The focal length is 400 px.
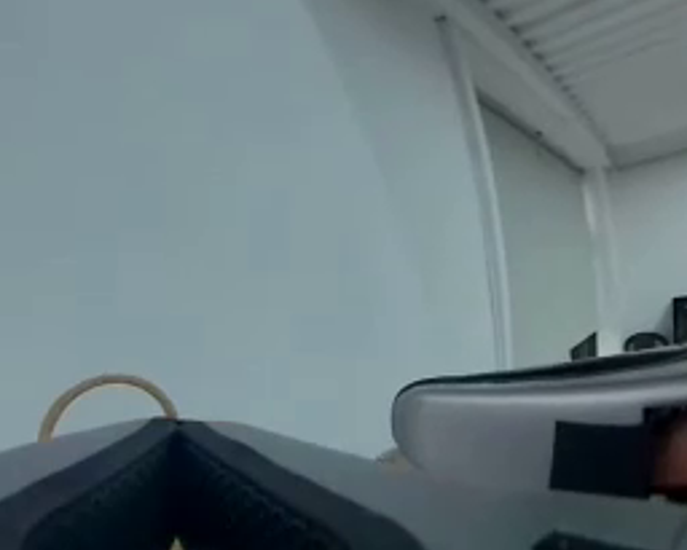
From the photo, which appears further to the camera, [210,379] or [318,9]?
[318,9]

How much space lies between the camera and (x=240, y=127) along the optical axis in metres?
0.861

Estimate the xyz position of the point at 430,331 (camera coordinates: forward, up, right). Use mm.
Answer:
(1371, -178, 278)

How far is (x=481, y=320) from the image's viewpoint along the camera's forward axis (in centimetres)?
168.5

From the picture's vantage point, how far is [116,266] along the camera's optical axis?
625 mm

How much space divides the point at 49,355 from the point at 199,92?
626mm

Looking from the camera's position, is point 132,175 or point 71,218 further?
point 132,175

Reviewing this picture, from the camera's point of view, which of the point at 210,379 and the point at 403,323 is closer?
the point at 210,379

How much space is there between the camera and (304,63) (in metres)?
1.063

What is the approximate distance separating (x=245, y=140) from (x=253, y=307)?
1.231ft

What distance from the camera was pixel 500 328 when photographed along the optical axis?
5.890 feet

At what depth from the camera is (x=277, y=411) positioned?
0.877m

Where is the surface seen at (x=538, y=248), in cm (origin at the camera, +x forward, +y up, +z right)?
(295.3, 16.0, 135.6)

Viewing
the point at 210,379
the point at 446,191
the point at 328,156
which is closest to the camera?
the point at 210,379

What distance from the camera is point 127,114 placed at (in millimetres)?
652

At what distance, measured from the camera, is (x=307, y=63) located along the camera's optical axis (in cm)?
107.3

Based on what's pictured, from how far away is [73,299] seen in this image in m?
0.563

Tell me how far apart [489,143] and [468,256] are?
1.246 metres

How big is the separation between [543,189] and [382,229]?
2.648m

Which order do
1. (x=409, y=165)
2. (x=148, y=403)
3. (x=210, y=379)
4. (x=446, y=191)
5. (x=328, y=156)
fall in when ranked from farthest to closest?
(x=446, y=191) → (x=409, y=165) → (x=328, y=156) → (x=210, y=379) → (x=148, y=403)

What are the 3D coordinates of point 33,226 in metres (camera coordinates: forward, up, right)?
(0.513, 0.070, -0.486)

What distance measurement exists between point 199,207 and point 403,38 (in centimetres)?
127.3

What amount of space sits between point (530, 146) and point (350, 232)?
2.795 metres
